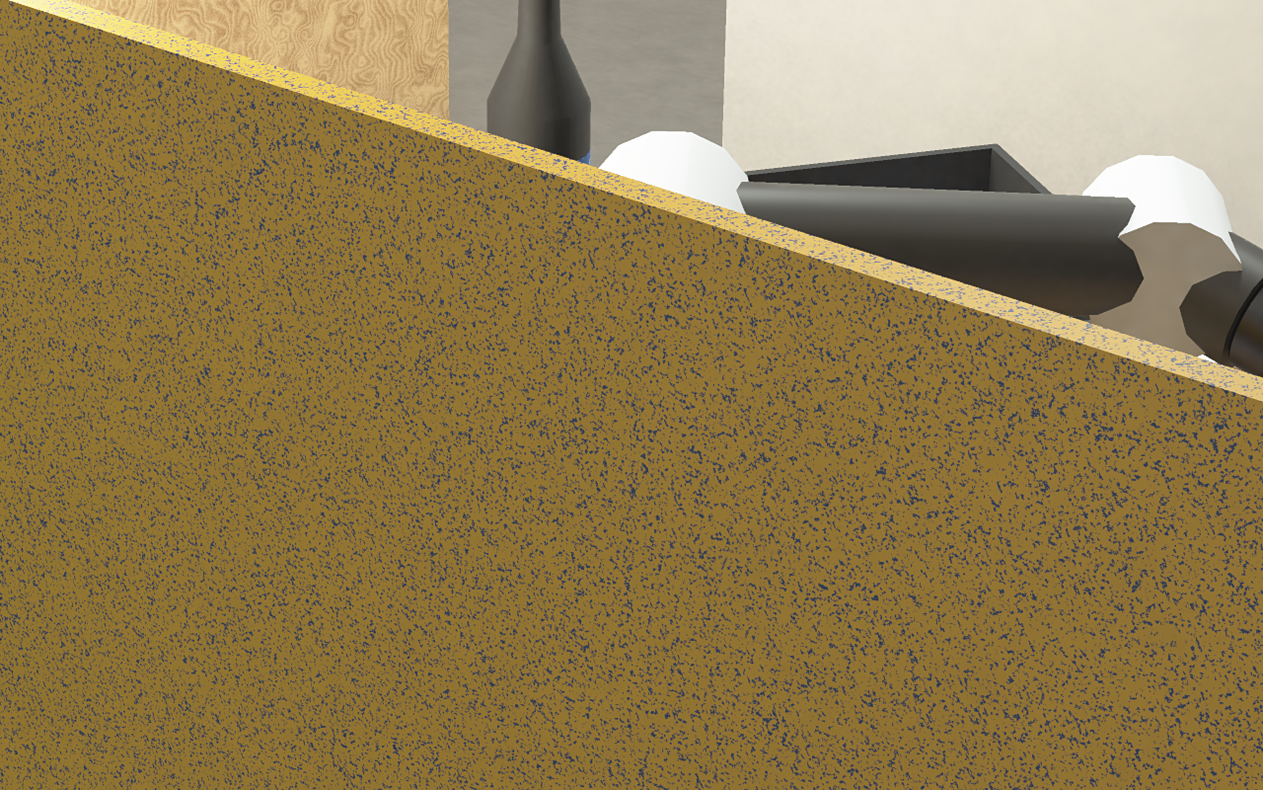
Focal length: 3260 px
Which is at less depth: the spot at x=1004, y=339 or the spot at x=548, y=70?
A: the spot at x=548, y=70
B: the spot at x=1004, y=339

B

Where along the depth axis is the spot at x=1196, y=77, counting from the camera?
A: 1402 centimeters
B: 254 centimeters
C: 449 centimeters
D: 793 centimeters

B

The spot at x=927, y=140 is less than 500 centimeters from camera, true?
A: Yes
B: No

A

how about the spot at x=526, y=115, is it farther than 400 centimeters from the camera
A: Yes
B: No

B

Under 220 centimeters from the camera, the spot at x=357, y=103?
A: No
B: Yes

B

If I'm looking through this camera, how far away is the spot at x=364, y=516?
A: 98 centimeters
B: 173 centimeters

B

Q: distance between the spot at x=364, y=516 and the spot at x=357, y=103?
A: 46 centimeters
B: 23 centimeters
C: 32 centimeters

B

